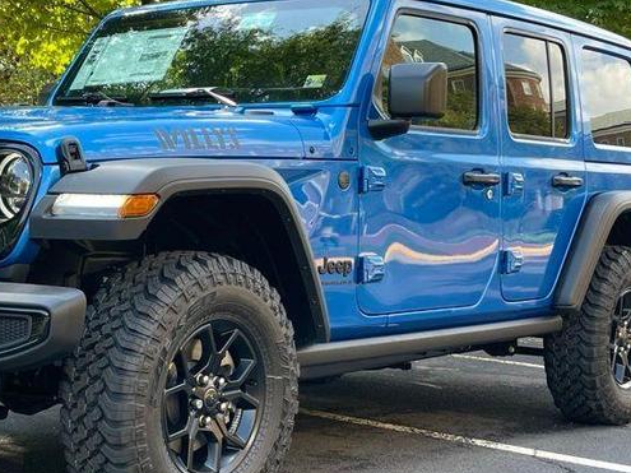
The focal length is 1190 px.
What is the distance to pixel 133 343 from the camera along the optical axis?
3.66 metres

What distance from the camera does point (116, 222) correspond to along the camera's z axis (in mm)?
3507

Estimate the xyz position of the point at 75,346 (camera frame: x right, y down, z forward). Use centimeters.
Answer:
(-73, 34, 357)

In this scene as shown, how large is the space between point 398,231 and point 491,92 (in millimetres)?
1050

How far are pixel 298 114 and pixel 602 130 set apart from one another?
237 cm

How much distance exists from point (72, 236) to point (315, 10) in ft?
6.30

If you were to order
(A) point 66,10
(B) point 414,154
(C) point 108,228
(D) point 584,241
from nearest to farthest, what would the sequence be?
(C) point 108,228 → (B) point 414,154 → (D) point 584,241 → (A) point 66,10

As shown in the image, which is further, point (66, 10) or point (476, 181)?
point (66, 10)

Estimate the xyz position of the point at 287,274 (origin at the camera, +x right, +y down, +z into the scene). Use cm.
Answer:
(-11, 14, 450)

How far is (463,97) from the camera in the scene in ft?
17.7

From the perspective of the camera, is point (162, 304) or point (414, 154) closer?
point (162, 304)

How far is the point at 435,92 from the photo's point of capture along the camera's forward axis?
15.0 ft

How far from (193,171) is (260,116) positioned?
75 centimetres

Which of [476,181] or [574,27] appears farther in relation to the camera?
[574,27]

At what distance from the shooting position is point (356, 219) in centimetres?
465

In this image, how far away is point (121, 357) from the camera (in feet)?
12.0

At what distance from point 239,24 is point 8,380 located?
1.94m

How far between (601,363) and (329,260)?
2.20 metres

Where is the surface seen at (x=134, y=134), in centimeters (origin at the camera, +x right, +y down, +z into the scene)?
(-60, -34, 388)

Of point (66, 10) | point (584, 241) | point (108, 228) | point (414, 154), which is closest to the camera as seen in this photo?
point (108, 228)

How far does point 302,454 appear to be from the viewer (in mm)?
5396

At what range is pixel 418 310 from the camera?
5073 mm

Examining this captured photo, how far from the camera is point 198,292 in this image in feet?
12.6
